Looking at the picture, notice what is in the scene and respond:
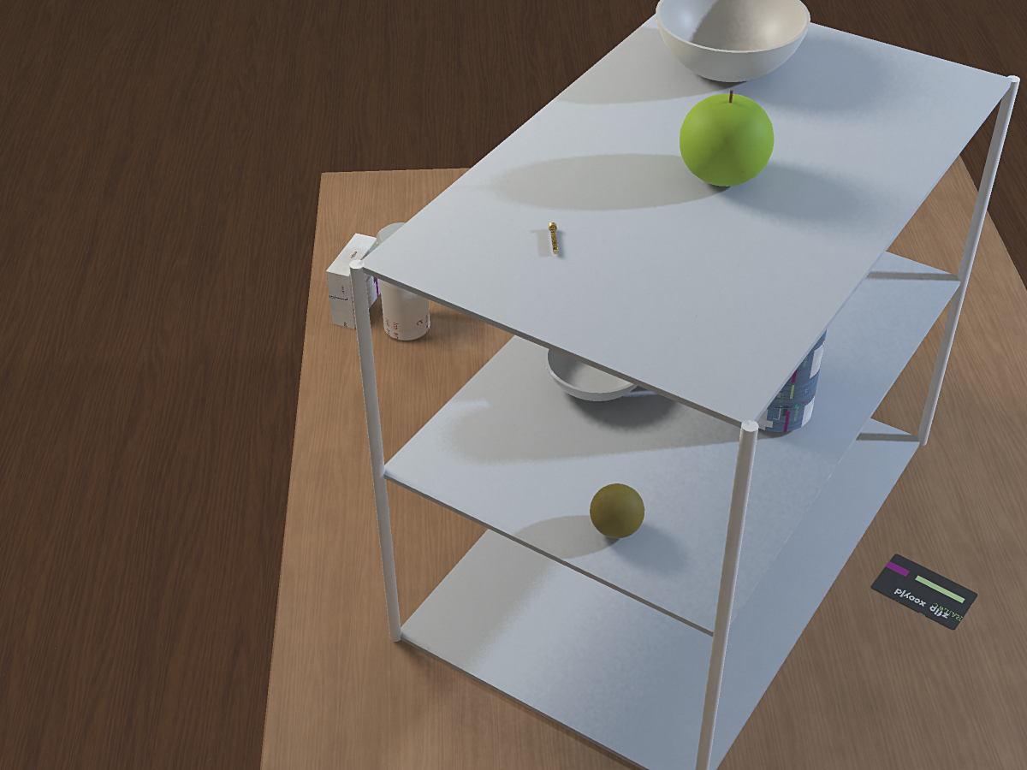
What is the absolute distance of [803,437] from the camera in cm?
120.6

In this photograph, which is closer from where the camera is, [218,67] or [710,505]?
[710,505]

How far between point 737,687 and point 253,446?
1437 millimetres

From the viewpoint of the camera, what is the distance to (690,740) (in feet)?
4.057

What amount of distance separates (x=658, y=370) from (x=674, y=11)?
43.7 cm

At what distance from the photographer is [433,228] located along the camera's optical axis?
1.069m

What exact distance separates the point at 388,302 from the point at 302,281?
4.338 ft

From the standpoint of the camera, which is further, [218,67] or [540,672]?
[218,67]

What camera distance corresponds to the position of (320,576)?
138.4cm

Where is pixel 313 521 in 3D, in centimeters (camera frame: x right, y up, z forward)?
(-20.1, -13.7, 143.7)

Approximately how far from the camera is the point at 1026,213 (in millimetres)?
3042

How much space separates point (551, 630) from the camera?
1.326 m

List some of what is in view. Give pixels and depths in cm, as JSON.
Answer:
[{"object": "bowl", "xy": [732, 34], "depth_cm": 126.5}, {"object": "card", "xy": [924, 591], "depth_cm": 136.2}]

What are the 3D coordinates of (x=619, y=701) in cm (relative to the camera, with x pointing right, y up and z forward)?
(9.4, -28.0, 126.8)

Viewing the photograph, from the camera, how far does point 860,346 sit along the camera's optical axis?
1.293m

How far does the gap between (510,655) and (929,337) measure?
0.656 m

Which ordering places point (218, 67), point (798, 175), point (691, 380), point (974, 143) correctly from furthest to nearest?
point (218, 67), point (974, 143), point (798, 175), point (691, 380)

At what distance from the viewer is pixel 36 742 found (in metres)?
2.091
